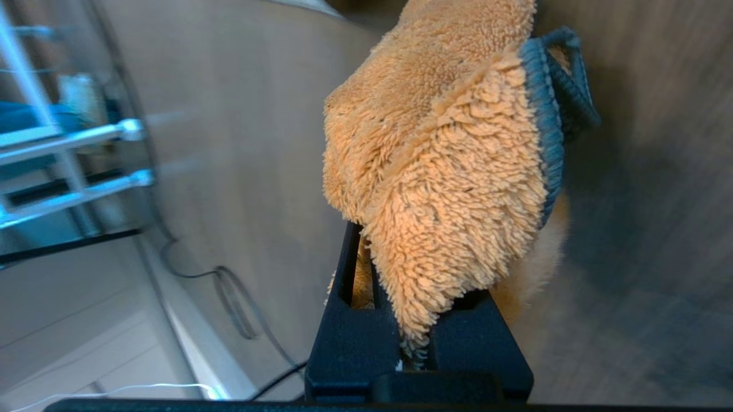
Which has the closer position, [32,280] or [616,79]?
[616,79]

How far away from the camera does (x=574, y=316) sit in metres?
0.24

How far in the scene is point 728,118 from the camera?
0.15 m

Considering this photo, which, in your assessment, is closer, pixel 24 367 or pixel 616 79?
pixel 616 79

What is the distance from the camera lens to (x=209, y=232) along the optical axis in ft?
2.60

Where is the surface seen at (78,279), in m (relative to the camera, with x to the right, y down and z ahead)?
(-1.380, 0.335, 1.728)

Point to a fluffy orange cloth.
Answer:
(446, 171)

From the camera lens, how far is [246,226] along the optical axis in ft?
1.99

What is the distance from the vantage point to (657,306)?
200 millimetres

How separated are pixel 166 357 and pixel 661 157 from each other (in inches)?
96.16

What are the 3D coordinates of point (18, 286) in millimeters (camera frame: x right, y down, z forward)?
(-1572, 346, 1627)

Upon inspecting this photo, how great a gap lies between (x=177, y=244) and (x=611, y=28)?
1.18 m

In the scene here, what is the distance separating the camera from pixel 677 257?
0.602ft

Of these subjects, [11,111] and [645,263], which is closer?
[645,263]

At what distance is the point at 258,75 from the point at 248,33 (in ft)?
0.14

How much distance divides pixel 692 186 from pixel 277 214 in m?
0.43

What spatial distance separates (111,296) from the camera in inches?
71.84

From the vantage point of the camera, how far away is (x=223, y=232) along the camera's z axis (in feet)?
2.34
